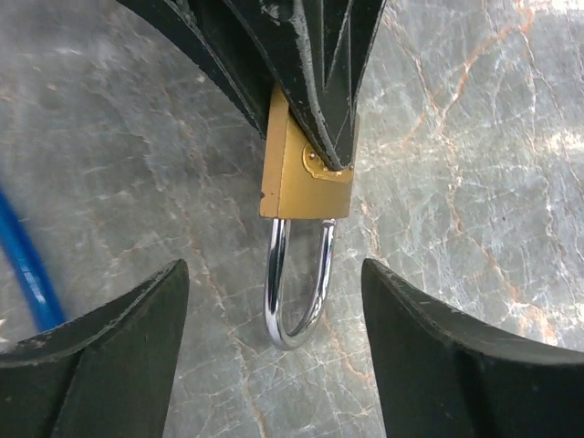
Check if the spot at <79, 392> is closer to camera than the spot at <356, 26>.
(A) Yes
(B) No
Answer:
A
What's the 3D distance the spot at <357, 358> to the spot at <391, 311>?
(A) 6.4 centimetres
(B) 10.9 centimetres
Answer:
B
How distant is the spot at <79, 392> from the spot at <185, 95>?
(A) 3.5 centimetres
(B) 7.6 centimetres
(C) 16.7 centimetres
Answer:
C
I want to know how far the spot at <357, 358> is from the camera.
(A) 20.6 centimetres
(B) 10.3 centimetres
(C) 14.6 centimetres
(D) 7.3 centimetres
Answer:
A
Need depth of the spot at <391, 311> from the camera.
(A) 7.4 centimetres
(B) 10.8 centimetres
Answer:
B
